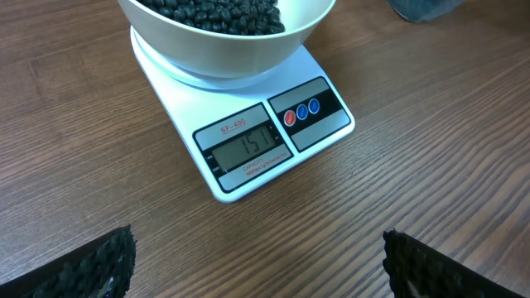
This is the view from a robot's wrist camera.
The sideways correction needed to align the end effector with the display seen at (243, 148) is 17 millimetres left.
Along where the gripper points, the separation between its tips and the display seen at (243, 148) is 127 millimetres.
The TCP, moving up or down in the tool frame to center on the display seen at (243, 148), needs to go 24 millimetres down.
